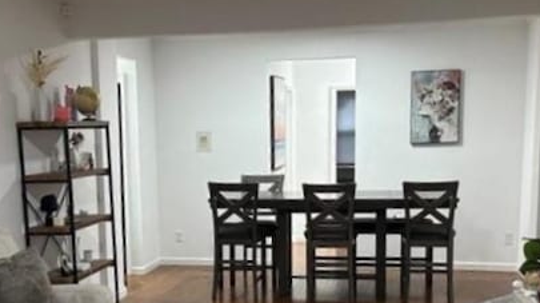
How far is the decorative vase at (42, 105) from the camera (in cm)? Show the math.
Endpoints: (41, 86), (41, 121)
True size: about 25.5 cm
Apparent size = 121 - 86 = 35 px
Focal length: about 720 px
Distance = focal length * true size / apparent size = 720 * 25.5 / 35 = 524.6 cm
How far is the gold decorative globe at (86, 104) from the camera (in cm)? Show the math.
Endpoints: (87, 85), (87, 119)
True size: about 24.5 cm
Apparent size = 119 - 85 = 34 px
Distance = focal length * true size / apparent size = 720 * 24.5 / 34 = 518.8 cm
